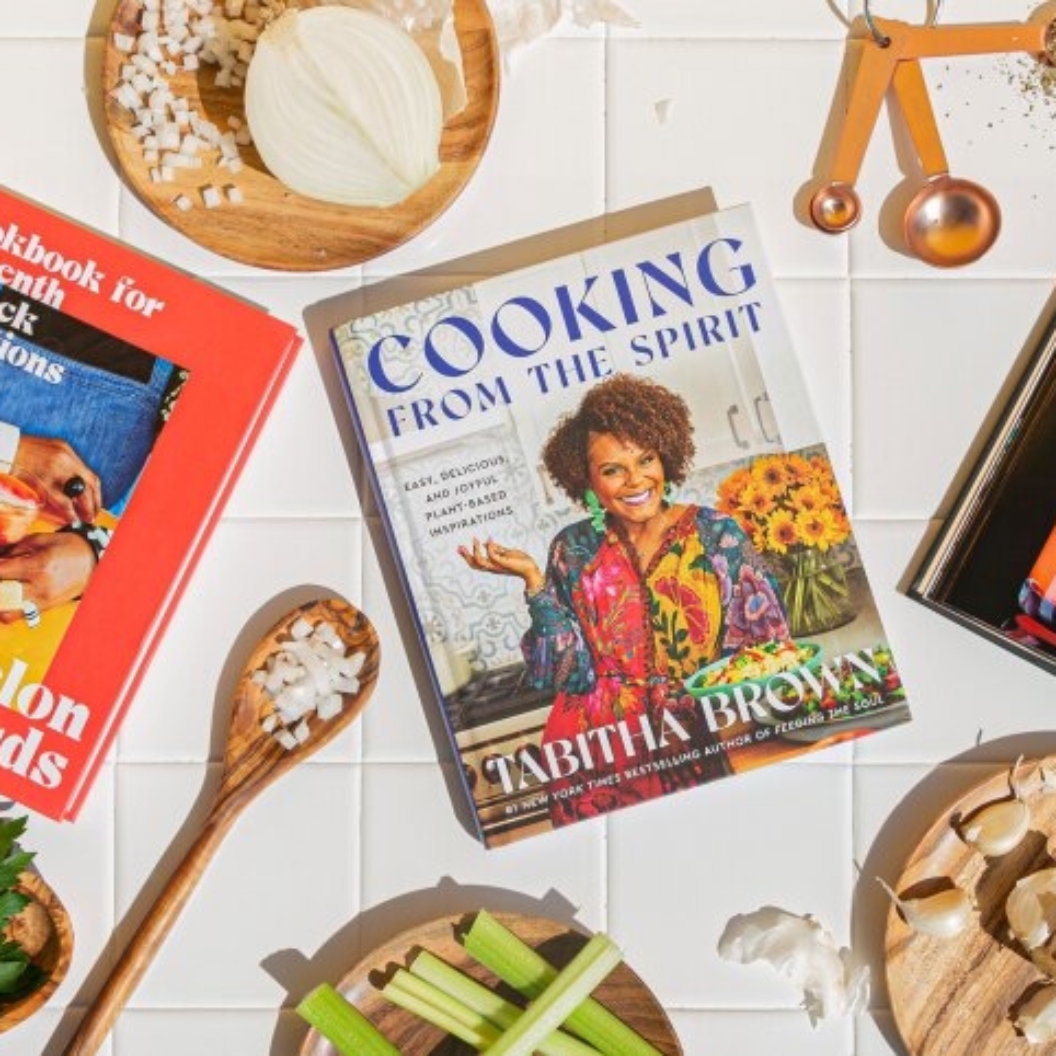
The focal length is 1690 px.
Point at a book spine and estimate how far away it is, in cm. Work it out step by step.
Pixel: (402, 572)
Edge pixels: (331, 331), (485, 840)
Size in the image = √((485 − 331)² + (840 − 331)²) = 532 px
Real size ≈ 24.8 cm
Distance = focal length × real size ÷ size in the image = 1690 × 24.8 ÷ 532 = 78.8 cm
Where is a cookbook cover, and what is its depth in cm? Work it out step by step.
Pixel: (618, 524)
Edge pixels: (531, 270), (706, 783)
Size in the image = √((706 − 531)² + (783 − 270)²) = 542 px
Real size ≈ 25.2 cm
Distance = focal length × real size ÷ size in the image = 1690 × 25.2 ÷ 542 = 78.6 cm
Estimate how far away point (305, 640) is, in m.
0.785
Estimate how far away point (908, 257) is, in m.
0.797
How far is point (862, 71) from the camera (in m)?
0.783
